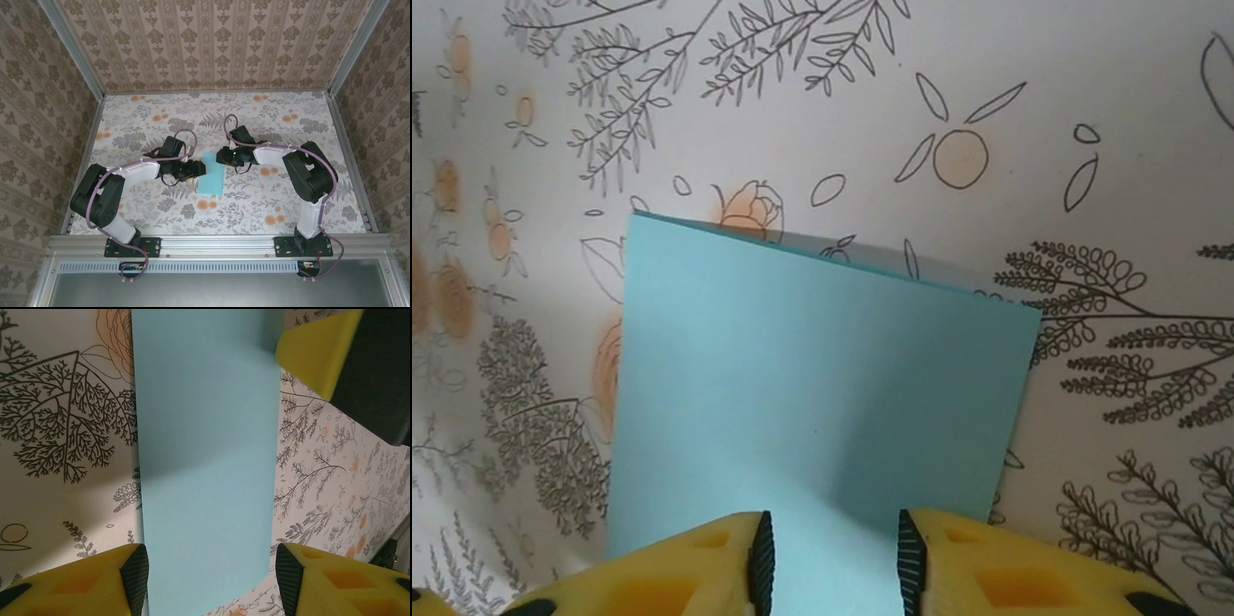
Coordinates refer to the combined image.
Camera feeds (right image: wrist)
Prompt: Give me the in-plane correction for aiming the gripper at the paper at pixel (x=812, y=368). No need to be exact.
Response: 0 cm to the left; 2 cm up.

Prompt: Moving forward 5.7 cm along where it's aimed, does the hand stay short of the paper at pixel (x=812, y=368)?
A) No B) Yes
Response: A

